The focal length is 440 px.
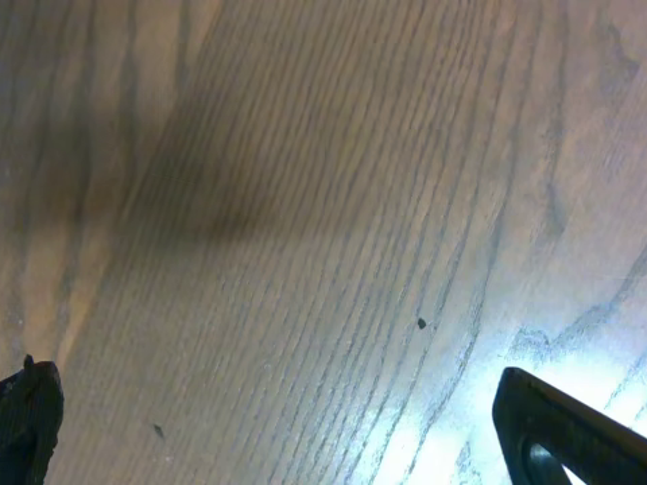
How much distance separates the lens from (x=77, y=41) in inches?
7.41

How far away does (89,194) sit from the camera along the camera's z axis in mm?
190

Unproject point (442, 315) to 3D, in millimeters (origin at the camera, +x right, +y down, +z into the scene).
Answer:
(52, 32, 200)

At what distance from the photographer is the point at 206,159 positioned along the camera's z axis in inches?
7.57

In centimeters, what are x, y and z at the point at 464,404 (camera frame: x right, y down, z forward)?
(6.2, 7.2, 20.1)

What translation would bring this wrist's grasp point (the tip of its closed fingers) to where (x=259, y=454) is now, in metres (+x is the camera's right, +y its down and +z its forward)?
(-0.019, 0.062, 0.102)

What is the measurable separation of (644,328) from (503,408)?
5.77 inches

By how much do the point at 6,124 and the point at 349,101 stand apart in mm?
159

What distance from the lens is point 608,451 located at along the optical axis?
0.07 meters

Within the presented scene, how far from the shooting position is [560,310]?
202mm

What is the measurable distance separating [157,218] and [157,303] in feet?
0.13

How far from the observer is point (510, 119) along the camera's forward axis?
19.9 centimetres

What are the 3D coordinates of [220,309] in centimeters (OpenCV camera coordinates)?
(-4.7, 3.0, 19.4)

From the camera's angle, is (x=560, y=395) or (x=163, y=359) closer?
(x=560, y=395)

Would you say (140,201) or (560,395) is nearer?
(560,395)

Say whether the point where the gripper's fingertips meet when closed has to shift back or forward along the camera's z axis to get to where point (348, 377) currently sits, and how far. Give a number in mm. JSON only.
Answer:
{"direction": "forward", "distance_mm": 103}

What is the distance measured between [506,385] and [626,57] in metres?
0.18

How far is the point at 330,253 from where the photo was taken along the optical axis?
19.6 centimetres

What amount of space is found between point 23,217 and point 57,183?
0.074 feet

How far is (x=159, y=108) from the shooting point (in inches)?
7.51

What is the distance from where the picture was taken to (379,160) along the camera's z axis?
19.6cm

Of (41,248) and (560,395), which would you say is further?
(41,248)

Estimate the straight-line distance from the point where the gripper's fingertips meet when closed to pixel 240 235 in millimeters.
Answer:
110

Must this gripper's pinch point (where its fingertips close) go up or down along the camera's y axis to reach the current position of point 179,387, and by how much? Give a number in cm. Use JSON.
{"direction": "down", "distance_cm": 3.2}

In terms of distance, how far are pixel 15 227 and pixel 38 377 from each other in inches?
5.55
